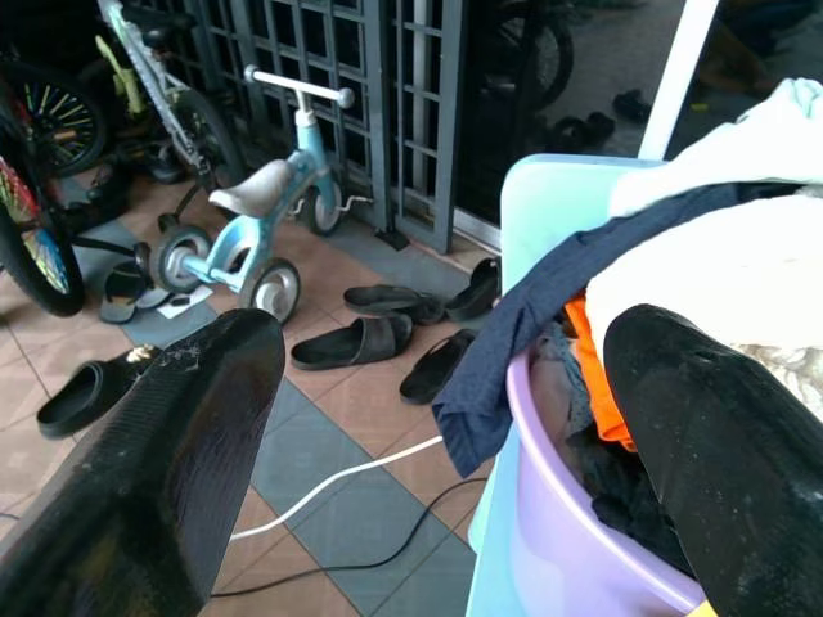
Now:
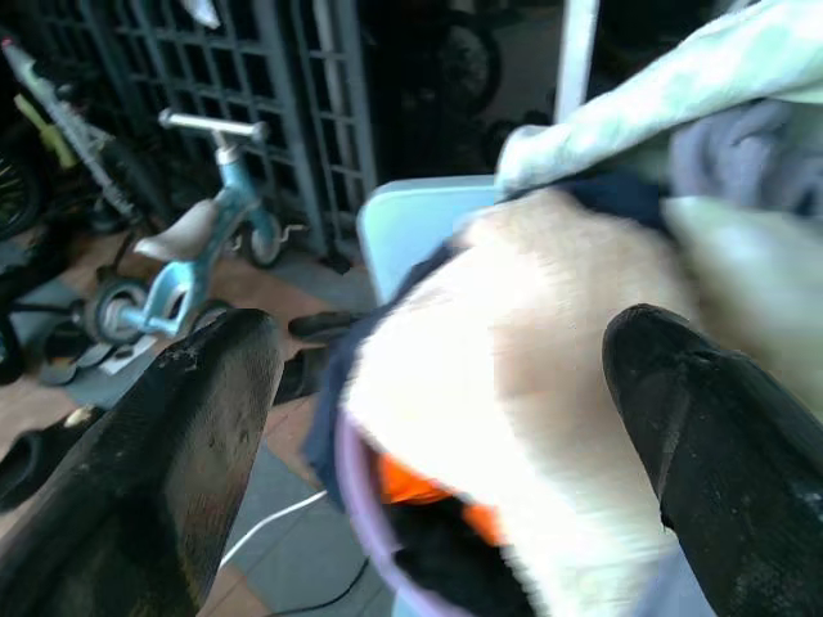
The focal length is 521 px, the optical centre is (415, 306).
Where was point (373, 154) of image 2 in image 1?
[453, 134]
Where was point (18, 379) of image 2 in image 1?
[79, 312]
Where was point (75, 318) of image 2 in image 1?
[137, 259]
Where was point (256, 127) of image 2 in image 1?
[342, 93]
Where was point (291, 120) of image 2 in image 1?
[373, 89]
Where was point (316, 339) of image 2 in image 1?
[373, 311]
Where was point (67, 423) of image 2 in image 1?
[129, 359]
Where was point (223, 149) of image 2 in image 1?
[302, 111]
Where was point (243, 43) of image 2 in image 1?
[337, 7]
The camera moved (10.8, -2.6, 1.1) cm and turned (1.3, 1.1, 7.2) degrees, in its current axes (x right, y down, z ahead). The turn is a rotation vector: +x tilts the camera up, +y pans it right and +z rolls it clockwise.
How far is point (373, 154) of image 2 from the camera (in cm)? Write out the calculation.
In image 1: (453, 134)
Lens distortion: small
Without the rotation = (453, 134) rotated by (-1.3, -1.1, -7.2) degrees = (422, 144)
Disparity in x = 422 - 373 = 49 px
Pixels from centre = 422 - 415 = 7 px
Depth = (focal length · move right - pixels from centre · move ahead) / disparity = (521 · 10.8 - 7 · 1.1) / 49 = (5626.8 - 7.7) / 49 = 5619.1 / 49 = 114.7 cm
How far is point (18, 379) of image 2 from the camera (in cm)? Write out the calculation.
In image 1: (79, 312)
Lens distortion: small
Without the rotation = (79, 312) rotated by (-1.3, -1.1, -7.2) degrees = (68, 367)
Disparity in x = 68 - 18 = 50 px
Pixels from centre = 68 - 415 = -347 px
Depth = (focal length · move right - pixels from centre · move ahead) / disparity = (521 · 10.8 - (-347) · 1.1) / 50 = (5626.8 - (-381.7)) / 50 = 6008.5 / 50 = 120.2 cm
